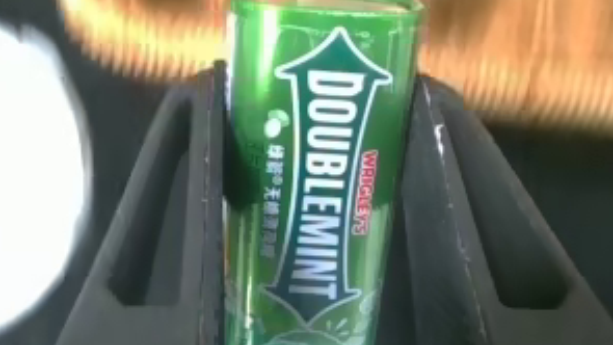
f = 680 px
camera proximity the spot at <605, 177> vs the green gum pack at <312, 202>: the green gum pack at <312, 202>
